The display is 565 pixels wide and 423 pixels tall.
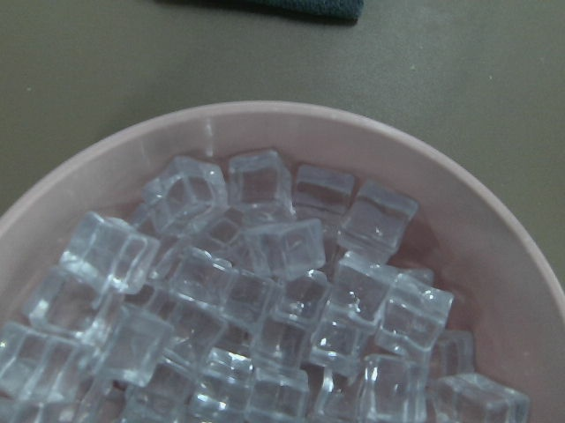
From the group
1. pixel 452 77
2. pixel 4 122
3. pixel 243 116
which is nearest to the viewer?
pixel 243 116

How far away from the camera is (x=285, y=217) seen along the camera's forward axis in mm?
156

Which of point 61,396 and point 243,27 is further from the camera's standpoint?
point 243,27

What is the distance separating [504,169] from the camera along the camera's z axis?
233mm

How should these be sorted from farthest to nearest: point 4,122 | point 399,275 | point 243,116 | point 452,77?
point 452,77 > point 4,122 > point 399,275 > point 243,116

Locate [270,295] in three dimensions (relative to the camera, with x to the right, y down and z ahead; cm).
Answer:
(-0.5, 3.5, 16.6)

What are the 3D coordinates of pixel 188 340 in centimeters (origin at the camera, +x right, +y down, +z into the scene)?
(-3.8, 5.3, 16.4)

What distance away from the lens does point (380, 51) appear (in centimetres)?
23.4

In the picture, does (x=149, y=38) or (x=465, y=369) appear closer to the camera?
(x=465, y=369)

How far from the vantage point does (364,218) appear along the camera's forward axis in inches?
6.07

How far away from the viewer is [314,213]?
6.29 inches

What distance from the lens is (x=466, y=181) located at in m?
0.13

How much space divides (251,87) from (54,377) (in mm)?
164

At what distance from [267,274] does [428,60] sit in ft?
0.53

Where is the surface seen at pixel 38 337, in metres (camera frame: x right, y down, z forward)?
(-0.085, 0.045, 0.142)

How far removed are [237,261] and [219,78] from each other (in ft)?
0.37

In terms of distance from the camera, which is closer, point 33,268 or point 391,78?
point 33,268

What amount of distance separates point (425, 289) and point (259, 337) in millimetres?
69

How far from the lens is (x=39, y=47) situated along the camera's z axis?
22.0 centimetres

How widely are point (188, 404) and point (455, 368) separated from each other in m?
0.11

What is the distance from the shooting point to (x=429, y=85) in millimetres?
234

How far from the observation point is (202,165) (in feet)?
0.46
